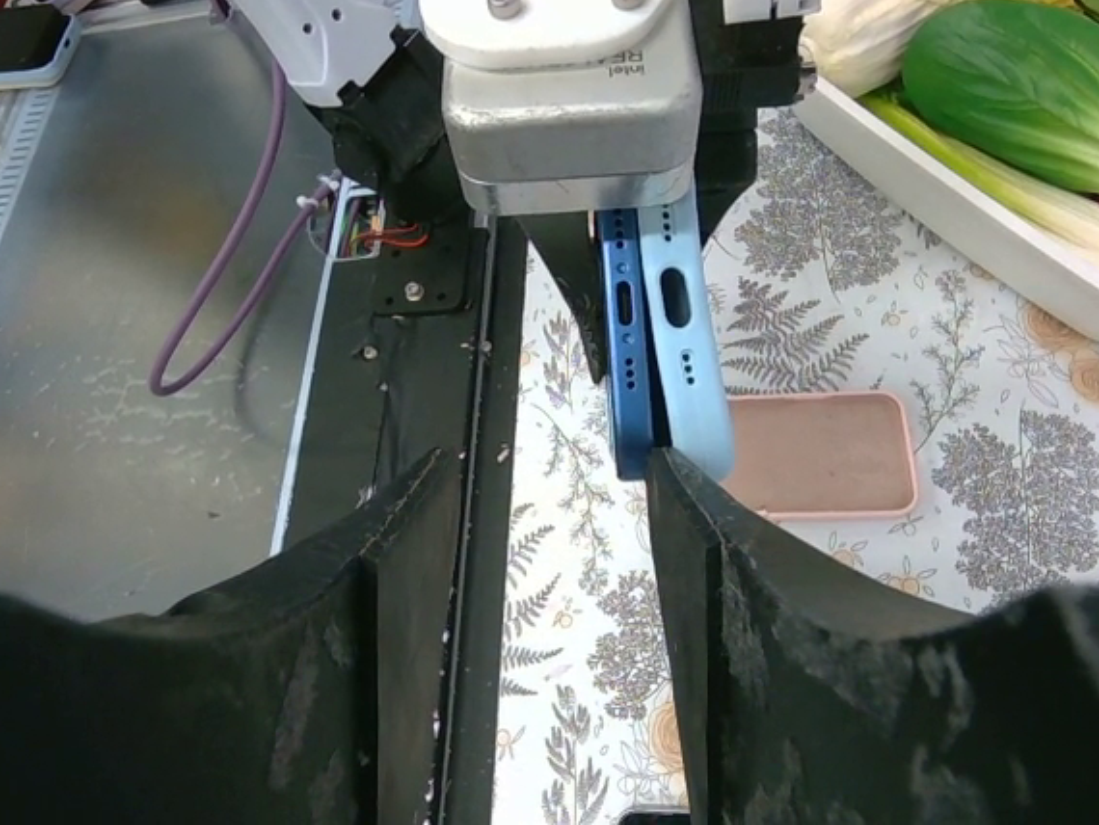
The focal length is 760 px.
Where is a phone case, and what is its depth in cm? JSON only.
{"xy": [685, 344], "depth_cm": 14.8}
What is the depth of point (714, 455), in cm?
14.8
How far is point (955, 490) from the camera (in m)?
0.43
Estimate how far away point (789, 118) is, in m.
0.55
